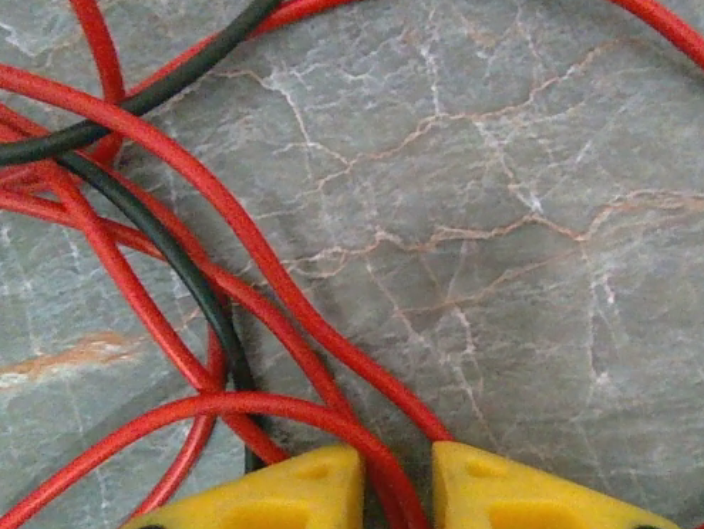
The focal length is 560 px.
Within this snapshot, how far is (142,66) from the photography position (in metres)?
0.10

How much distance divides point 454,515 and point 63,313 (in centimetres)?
7.8

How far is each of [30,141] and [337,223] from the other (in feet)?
0.16

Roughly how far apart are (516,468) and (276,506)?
0.109ft

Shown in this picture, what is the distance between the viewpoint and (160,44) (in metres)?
0.10

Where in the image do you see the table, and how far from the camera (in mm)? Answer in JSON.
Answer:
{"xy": [535, 205], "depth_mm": 90}

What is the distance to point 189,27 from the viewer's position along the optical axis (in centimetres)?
10.0

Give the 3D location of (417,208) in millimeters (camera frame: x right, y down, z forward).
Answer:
(11, -9, 93)

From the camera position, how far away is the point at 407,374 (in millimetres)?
94

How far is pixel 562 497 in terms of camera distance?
0.226ft

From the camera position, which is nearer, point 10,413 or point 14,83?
point 14,83

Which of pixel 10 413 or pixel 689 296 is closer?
pixel 689 296

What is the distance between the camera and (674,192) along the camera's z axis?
8.6cm

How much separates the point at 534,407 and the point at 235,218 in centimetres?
5.7

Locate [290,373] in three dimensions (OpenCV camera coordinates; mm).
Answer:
(-10, 19, 97)

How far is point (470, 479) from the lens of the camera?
75 millimetres

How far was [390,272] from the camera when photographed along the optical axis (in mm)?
94
